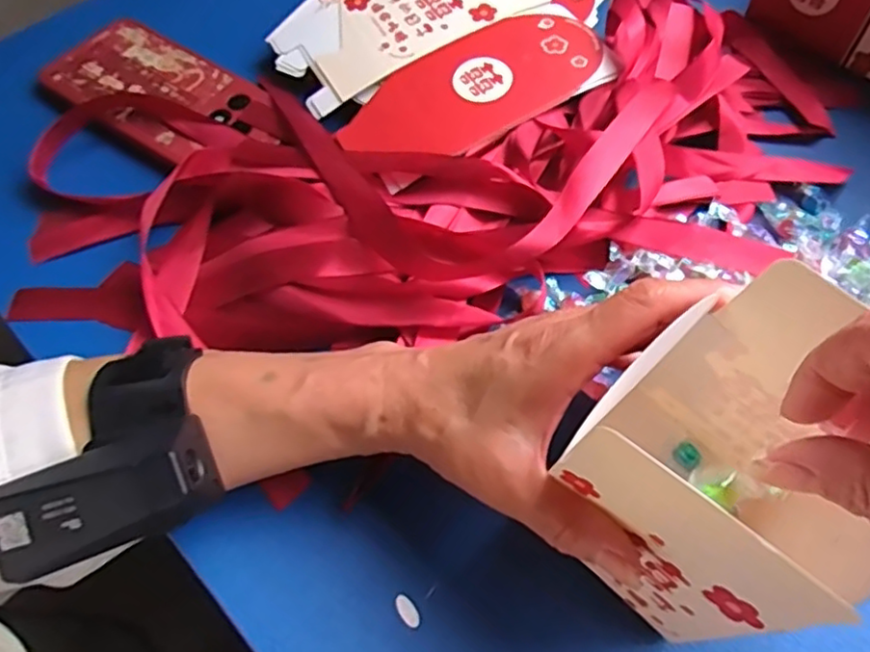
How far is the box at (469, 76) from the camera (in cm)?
38.8
